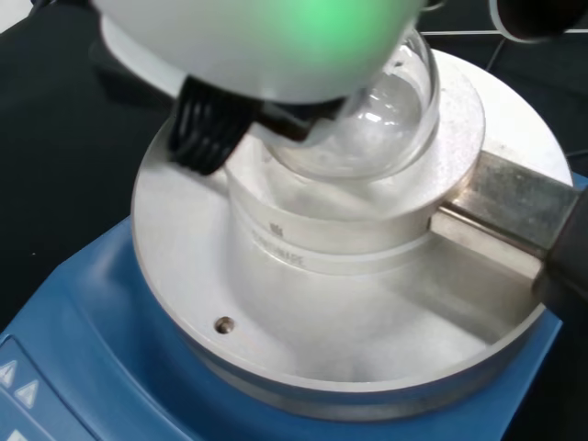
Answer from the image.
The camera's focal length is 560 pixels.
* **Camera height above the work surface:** 24 cm
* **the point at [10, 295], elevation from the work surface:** 0 cm
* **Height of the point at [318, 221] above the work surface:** 12 cm
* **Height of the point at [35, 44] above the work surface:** 0 cm
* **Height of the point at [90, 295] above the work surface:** 6 cm
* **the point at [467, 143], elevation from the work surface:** 12 cm
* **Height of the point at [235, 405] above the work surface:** 6 cm
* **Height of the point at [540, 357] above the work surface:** 5 cm
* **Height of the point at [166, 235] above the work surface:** 9 cm
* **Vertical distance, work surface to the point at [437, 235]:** 10 cm
